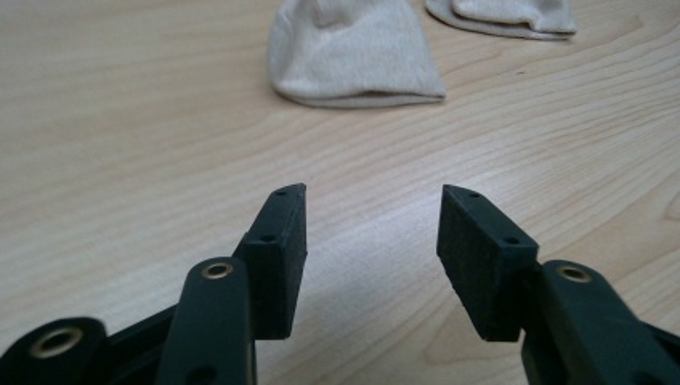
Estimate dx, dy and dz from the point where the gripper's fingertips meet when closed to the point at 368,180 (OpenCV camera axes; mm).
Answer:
(3, -13, 40)

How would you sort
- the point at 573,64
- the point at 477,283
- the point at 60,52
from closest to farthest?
the point at 477,283
the point at 60,52
the point at 573,64

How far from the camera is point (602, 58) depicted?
0.226 metres

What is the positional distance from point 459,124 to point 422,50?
0.059 metres

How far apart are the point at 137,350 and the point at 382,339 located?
7.6 cm

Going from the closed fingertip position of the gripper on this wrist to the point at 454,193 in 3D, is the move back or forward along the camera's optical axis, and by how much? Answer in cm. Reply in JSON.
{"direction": "back", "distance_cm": 1.9}

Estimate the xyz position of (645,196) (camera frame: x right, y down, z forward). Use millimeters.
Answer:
(141, 2, 160)

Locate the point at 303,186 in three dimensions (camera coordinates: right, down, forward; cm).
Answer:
(-1.1, -0.2, 10.2)

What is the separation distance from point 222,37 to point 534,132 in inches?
7.24

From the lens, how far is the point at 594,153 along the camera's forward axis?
6.83 inches

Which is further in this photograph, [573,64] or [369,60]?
[573,64]

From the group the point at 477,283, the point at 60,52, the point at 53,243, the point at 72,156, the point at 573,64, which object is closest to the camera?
the point at 477,283

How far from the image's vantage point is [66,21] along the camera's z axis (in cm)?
20.4

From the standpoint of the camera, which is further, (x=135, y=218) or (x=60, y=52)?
(x=60, y=52)

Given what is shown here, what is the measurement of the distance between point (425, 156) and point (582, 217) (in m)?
0.072

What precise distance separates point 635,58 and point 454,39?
0.121m

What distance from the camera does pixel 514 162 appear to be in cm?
16.6

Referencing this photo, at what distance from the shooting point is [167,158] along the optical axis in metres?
0.152

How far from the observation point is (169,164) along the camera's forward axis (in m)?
0.150

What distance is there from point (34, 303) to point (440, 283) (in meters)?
0.138

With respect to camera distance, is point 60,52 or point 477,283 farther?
point 60,52

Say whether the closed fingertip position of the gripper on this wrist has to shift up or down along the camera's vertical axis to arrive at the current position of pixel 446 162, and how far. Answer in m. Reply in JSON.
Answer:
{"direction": "up", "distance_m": 0.022}

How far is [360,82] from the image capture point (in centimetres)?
18.5

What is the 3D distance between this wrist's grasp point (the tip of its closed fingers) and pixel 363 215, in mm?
29

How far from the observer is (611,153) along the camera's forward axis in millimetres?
174

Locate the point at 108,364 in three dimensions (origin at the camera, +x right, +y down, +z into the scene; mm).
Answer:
(-39, 29, 58)

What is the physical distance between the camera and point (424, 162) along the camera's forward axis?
0.530 ft
